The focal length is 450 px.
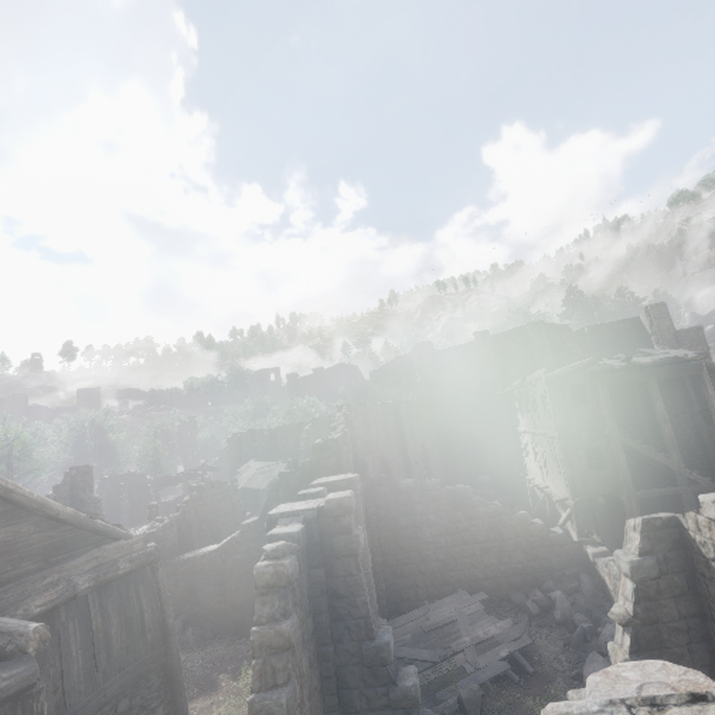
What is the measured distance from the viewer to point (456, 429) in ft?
121

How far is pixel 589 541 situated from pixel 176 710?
1587 centimetres

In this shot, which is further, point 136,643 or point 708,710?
point 136,643

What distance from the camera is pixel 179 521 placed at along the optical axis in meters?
24.4

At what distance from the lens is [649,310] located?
120 feet

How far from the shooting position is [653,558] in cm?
1036

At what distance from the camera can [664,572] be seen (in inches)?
407

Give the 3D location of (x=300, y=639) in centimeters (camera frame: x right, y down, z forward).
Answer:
(-113, 587, 1002)

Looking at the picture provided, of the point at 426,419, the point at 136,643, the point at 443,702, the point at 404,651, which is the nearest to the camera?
the point at 136,643

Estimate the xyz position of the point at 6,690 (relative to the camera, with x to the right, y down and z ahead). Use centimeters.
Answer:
(-528, 502, 764)

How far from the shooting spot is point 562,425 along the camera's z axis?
20.2 m

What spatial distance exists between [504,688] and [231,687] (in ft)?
29.2

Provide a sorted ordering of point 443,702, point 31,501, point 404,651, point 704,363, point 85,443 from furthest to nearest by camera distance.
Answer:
point 85,443
point 704,363
point 404,651
point 443,702
point 31,501

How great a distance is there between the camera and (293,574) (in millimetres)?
9877

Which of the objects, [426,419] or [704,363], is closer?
[704,363]

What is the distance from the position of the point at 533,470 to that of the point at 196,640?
1905 cm

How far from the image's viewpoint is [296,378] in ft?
229

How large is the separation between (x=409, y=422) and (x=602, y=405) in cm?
1304

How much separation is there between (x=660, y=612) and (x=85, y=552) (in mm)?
13416

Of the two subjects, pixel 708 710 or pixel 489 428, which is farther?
pixel 489 428

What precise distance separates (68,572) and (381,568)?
12.3 meters

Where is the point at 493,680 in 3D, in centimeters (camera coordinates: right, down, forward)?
(429, 1000, 1457)

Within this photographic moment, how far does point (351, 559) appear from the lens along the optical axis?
37.9ft
